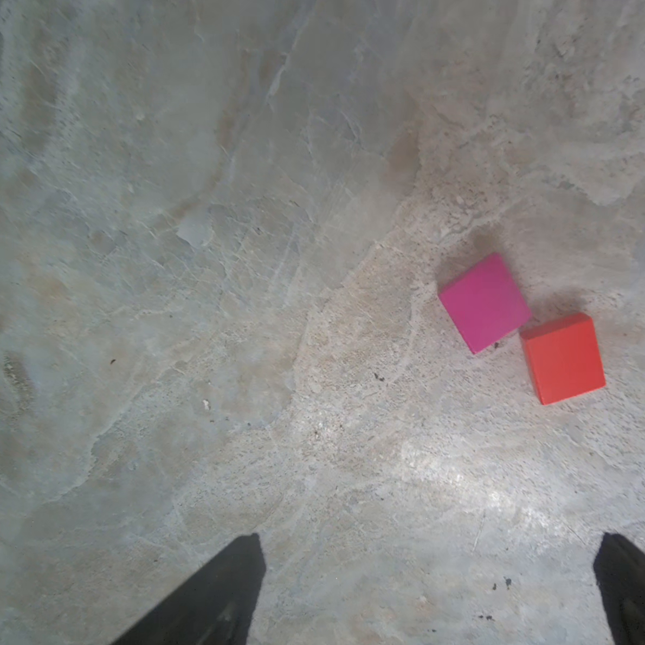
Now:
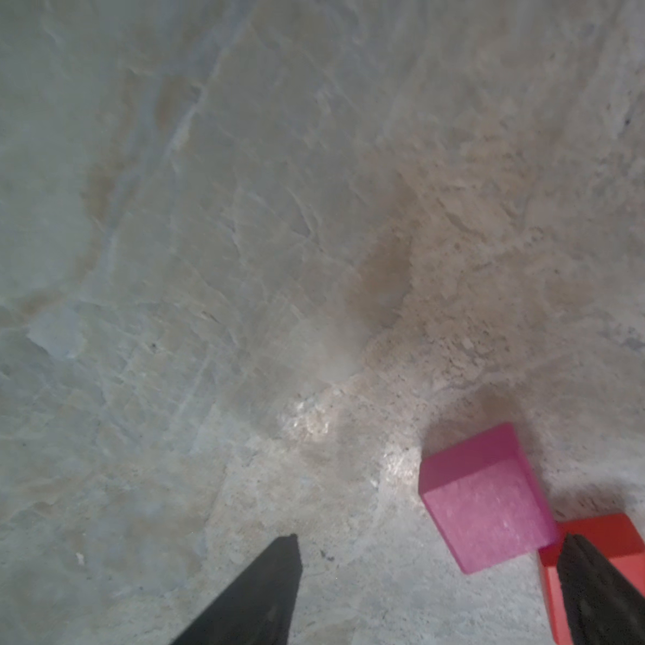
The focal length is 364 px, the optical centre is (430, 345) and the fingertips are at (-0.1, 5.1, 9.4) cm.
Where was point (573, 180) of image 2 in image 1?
[512, 82]
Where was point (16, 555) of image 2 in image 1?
[161, 408]
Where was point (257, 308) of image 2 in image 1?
[324, 193]
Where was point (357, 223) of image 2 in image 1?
[383, 127]
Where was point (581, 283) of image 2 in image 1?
[526, 148]
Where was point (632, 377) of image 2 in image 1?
[568, 209]
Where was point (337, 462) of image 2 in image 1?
[381, 299]
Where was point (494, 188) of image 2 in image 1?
[464, 93]
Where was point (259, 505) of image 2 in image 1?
[330, 342]
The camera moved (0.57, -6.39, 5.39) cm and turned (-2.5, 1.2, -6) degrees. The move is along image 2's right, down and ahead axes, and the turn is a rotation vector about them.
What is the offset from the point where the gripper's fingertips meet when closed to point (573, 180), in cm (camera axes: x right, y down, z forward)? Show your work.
In image 1: (512, 82)
Lens distortion: small, but non-square pixels can throw off triangulation
Estimated depth ≈ 8.9 cm
Right of the camera ≈ 3.5 cm
Down from the camera ≈ -3.8 cm
Offset = (right, down, depth) - fingertips = (3.5, -3.8, 8.9) - (-0.1, 5.1, 9.4) = (3.6, -8.9, -0.5) cm
If I closed now, would that point be between the fingertips? no
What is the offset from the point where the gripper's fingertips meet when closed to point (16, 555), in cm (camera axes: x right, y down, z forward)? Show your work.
In image 1: (161, 408)
Lens distortion: small
With the camera's turn undone = (161, 408) rotated by (2.5, -1.2, 6) degrees = (146, 364)
Disparity in y = 364 - 555 = -191 px
Pixels from centre = 364 - 345 = 19 px
Depth = (focal length * move down - pixels from centre * move ahead) / disparity = (364 * (-6.39) - 19 * 5.39) / (-191) = (-2325.96 - 102.41) / (-191) = -2428.37 / (-191) = 12.7 cm
Right of the camera ≈ -14.5 cm
Down from the camera ≈ 6.8 cm
Offset = (right, down, depth) - fingertips = (-14.5, 6.8, 12.7) - (-0.1, 5.1, 9.4) = (-14.4, 1.7, 3.3) cm
If I closed now, would that point be between the fingertips? no
